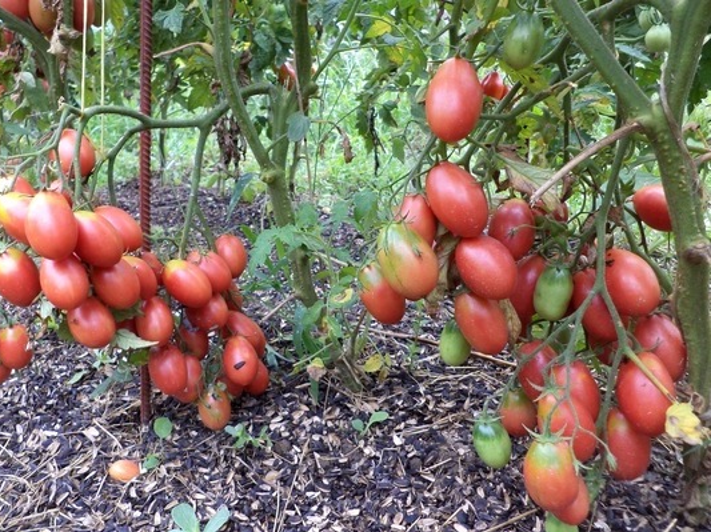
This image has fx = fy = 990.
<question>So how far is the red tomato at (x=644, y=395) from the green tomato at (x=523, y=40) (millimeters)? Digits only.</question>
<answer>312</answer>
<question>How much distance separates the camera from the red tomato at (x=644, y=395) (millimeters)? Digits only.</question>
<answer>829</answer>
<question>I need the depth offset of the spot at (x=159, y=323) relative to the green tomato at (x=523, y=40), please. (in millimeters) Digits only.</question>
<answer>176</answer>
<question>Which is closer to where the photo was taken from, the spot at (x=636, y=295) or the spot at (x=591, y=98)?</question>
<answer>spot at (x=636, y=295)</answer>
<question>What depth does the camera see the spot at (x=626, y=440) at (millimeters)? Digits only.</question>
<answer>861</answer>
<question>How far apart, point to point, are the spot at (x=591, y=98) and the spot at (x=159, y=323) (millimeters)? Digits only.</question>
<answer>502</answer>
